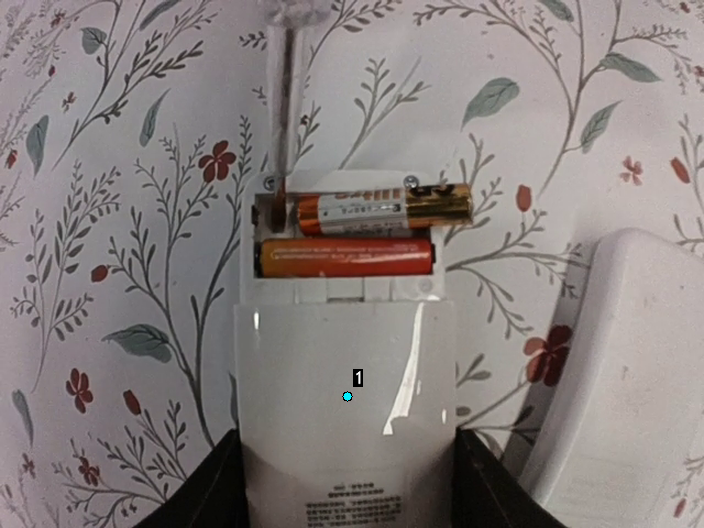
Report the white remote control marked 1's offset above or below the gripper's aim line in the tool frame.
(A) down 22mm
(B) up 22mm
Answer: (B) up 22mm
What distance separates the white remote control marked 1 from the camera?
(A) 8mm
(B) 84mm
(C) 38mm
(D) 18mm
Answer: (B) 84mm
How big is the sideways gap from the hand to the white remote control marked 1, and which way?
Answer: left 1mm
